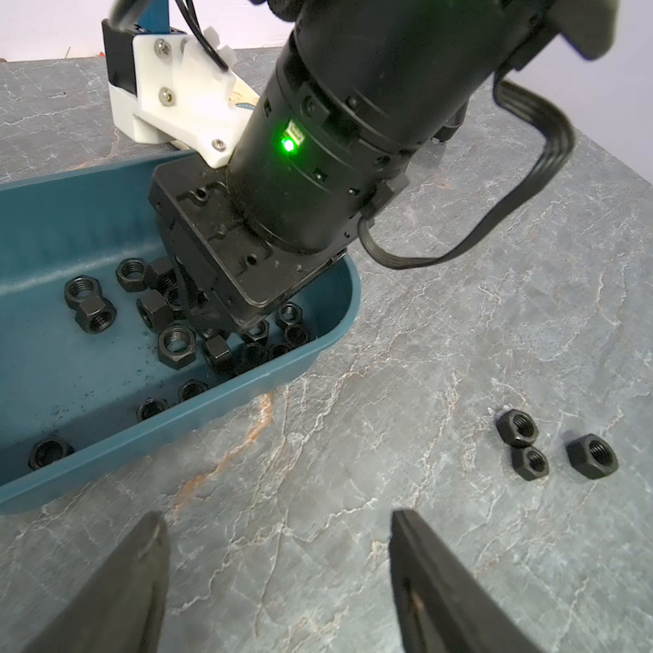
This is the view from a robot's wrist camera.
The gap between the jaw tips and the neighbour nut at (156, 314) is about 16.4cm.
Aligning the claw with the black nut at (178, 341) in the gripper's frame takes 6.3cm left and 3.2cm down.
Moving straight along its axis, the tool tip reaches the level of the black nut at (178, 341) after 14.8cm.
